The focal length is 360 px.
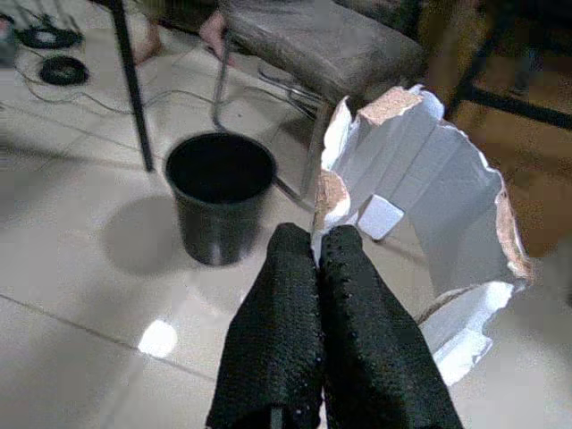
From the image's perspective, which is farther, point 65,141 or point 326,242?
point 65,141

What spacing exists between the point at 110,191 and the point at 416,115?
1004mm

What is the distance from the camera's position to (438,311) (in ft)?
0.314

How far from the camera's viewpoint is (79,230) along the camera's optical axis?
2.952 ft

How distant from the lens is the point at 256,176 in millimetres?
887

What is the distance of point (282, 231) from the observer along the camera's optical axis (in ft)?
0.282

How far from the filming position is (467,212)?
132mm

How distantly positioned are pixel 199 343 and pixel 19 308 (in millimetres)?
390

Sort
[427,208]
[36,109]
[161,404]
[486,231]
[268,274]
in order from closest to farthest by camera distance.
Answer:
[268,274]
[486,231]
[427,208]
[161,404]
[36,109]

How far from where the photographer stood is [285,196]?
107.4 centimetres

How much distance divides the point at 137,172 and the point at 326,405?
1.091 meters

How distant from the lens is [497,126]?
842 millimetres

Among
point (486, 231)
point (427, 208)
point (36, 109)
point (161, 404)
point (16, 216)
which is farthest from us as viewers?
point (36, 109)

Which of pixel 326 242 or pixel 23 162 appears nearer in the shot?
pixel 326 242

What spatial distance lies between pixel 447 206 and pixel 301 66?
748 mm

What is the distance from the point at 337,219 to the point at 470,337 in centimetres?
4.9

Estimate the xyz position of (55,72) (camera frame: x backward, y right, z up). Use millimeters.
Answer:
(-1272, -816, 483)

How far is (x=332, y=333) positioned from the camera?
6.3 centimetres

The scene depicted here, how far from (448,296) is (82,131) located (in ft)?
4.138

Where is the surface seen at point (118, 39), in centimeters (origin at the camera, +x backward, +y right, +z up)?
(-77.2, -36.2, 36.4)

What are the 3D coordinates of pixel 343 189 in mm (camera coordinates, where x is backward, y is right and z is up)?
(-90, 14, 5)

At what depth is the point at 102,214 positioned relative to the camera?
93.6cm

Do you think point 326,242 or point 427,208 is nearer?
point 326,242
